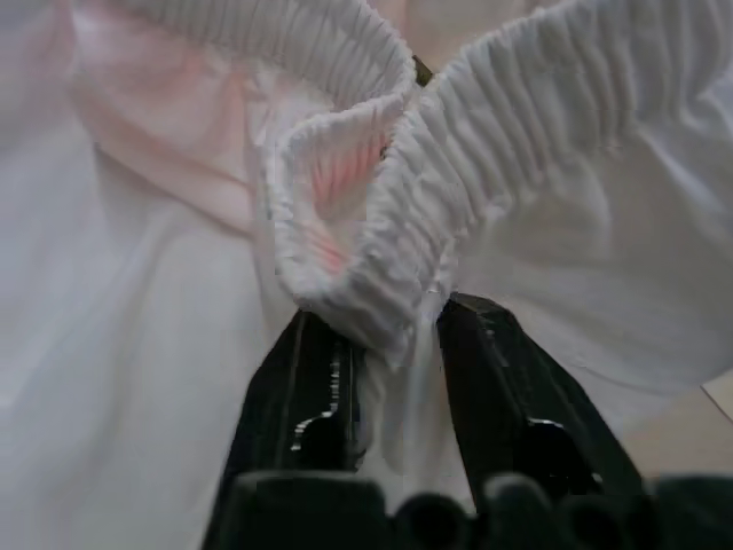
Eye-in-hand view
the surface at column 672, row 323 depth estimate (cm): 9.7
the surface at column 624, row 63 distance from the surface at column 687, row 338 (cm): 6.0
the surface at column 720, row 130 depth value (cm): 8.1
